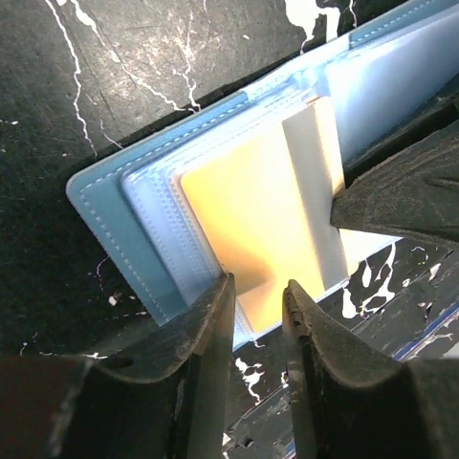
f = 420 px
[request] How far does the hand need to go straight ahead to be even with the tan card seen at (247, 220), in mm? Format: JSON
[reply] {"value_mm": 9}
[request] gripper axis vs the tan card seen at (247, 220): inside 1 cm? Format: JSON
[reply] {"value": false}
